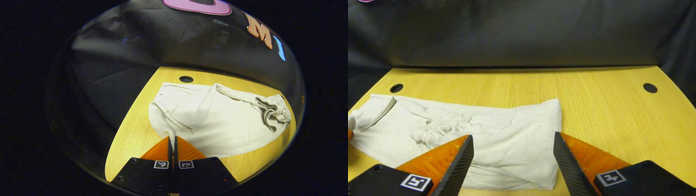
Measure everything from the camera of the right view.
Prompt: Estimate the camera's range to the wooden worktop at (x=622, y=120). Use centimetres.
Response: 38.1

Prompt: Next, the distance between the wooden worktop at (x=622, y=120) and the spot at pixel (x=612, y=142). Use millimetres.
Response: 78

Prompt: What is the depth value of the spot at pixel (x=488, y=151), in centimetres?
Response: 29.0

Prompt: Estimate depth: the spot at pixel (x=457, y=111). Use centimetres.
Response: 40.8

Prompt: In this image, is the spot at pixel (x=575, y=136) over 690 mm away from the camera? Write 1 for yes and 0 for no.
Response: 0

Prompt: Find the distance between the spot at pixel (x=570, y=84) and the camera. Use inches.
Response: 19.9

